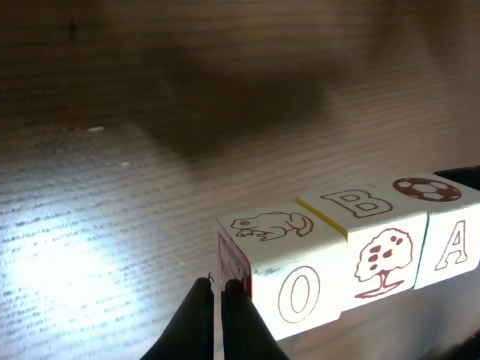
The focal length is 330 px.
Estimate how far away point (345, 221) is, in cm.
9.3
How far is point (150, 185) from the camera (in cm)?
14.0
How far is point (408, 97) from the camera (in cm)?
20.6
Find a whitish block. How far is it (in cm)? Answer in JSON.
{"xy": [286, 248], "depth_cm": 8.6}
